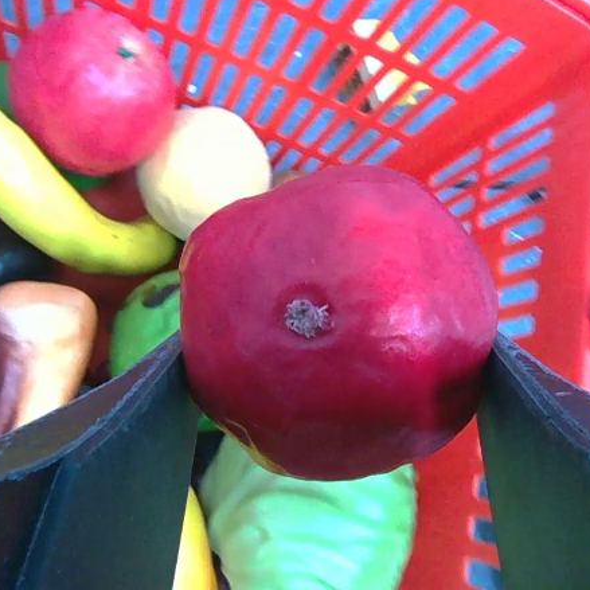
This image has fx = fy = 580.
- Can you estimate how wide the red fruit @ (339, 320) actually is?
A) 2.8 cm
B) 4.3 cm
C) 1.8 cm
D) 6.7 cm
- D
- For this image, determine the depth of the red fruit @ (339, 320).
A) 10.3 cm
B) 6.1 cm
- A
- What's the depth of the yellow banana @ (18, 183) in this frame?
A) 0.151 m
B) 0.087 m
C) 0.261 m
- C
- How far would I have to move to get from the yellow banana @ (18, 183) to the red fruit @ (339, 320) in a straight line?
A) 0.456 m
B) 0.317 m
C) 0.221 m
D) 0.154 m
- C
